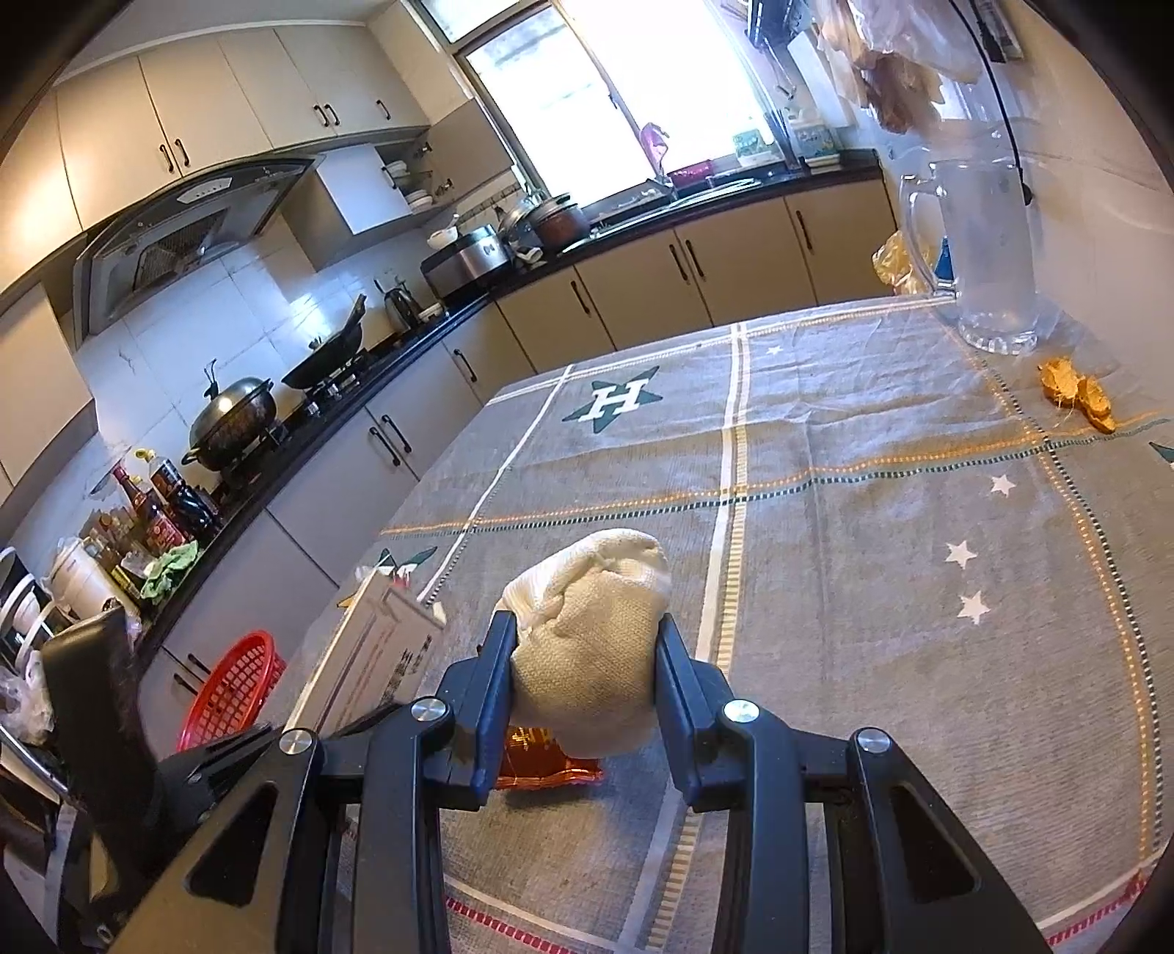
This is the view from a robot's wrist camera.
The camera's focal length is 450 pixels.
How wide must the gripper open to fit around the balled white cloth seen at (591,646)?
[A] 0.021m
[B] 0.035m
Answer: B
Estimate depth: the balled white cloth seen at (591,646).
[A] 0.190m
[B] 0.351m
[C] 0.103m
Answer: C
